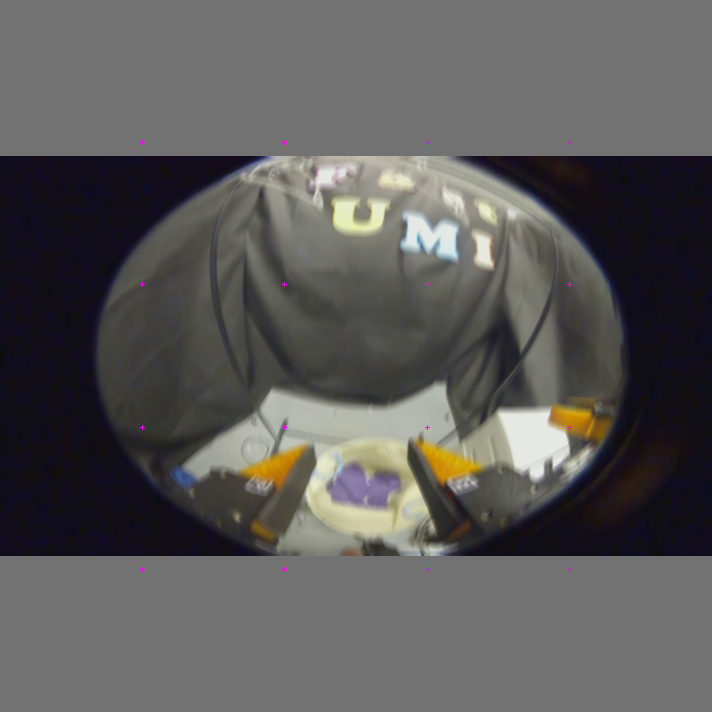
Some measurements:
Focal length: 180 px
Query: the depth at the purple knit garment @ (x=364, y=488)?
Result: 530 millimetres
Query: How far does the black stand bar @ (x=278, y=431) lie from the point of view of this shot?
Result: 842 millimetres
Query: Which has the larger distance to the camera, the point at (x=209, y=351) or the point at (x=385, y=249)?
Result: the point at (x=385, y=249)
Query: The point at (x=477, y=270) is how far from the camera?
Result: 777 millimetres
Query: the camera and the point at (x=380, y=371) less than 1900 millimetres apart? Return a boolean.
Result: true
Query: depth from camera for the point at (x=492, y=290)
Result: 829 millimetres
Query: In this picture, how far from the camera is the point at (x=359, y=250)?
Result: 763 millimetres
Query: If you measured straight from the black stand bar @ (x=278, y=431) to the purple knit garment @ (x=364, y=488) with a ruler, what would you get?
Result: 576 millimetres
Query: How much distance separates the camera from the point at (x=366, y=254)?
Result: 775 millimetres
